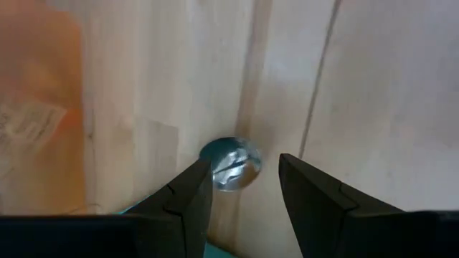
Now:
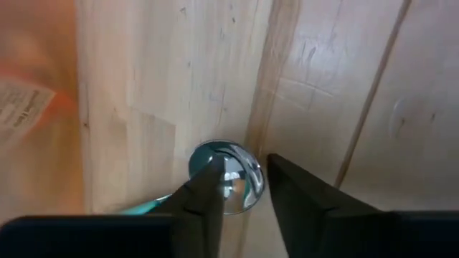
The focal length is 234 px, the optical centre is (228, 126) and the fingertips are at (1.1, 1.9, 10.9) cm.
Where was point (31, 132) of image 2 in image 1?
[46, 145]
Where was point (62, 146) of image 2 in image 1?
[70, 156]
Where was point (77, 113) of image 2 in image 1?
[82, 127]
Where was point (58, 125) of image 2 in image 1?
[67, 138]
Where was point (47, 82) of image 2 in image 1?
[60, 102]
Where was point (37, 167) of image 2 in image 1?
[49, 176]
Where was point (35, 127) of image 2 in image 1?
[49, 140]
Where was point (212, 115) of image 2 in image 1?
[209, 116]
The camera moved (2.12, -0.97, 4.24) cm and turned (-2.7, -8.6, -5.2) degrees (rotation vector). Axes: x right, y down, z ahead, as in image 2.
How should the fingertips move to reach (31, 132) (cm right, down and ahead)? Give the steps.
Same point in image 1: (46, 145)
Lens distortion: small
Corrected for the turn = (46, 145) rotated by (2.7, 8.6, 5.2) degrees = (97, 119)
Disparity in x = 97 - 31 = 66 px
Pixels from centre = 97 - 228 = -131 px
Depth = (focal length · move right - pixels from centre · move ahead) / disparity = (234 · 2.12 - (-131) · 4.24) / 66 = (496.08 - (-555.44)) / 66 = 1051.52 / 66 = 15.9 cm
Right of the camera ≈ -13.6 cm
Down from the camera ≈ 0.4 cm
Offset = (right, down, depth) - fingertips = (-13.6, 0.4, 15.9) - (1.1, 1.9, 10.9) = (-14.7, -1.5, 5.0) cm
Would the fingertips close on that exact spot? no
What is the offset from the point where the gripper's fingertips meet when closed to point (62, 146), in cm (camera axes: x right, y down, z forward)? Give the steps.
Same point in image 1: (70, 156)
Lens distortion: small
Corrected for the turn = (70, 156) rotated by (2.7, 8.6, 5.2) degrees = (116, 131)
Disparity in x = 116 - 62 = 54 px
Pixels from centre = 116 - 228 = -112 px
Depth = (focal length · move right - pixels from centre · move ahead) / disparity = (234 · 2.12 - (-112) · 4.24) / 54 = (496.08 - (-474.88)) / 54 = 970.96 / 54 = 18.0 cm
Right of the camera = (x - centre x) · depth / focal length = (62 - 228) · 18.0 / 234 = -12.8 cm
Down from the camera = (y - centre y) · depth / focal length = (146 - 126) · 18.0 / 234 = 1.5 cm
Offset = (right, down, depth) - fingertips = (-12.8, 1.5, 18.0) - (1.1, 1.9, 10.9) = (-13.9, -0.4, 7.1) cm
Would the fingertips close on that exact spot? no
